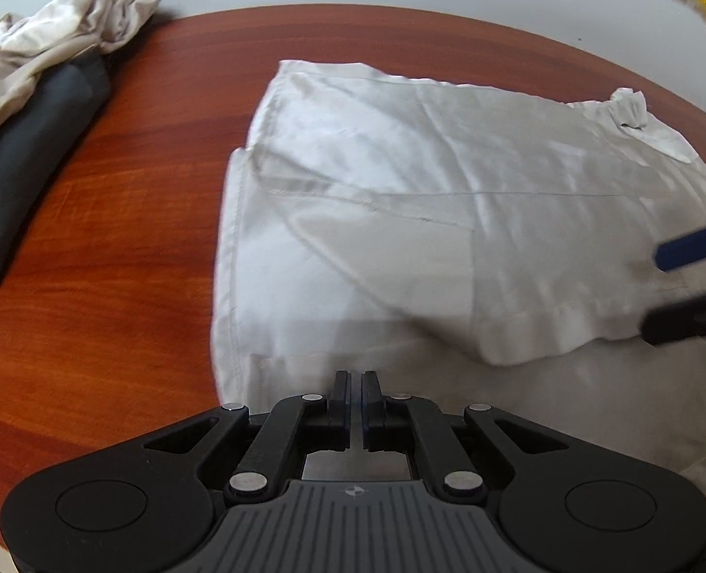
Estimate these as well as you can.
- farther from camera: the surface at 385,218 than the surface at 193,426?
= Yep.
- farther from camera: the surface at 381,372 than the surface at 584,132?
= Nope.
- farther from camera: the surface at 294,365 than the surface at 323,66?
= Nope.
